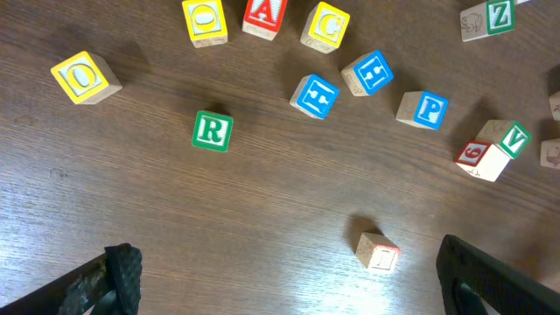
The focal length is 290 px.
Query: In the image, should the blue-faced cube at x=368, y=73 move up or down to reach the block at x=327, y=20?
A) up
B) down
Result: A) up
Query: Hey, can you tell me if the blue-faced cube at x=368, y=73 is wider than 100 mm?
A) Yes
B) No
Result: B) No
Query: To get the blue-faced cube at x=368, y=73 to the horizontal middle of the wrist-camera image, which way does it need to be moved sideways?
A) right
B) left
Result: B) left
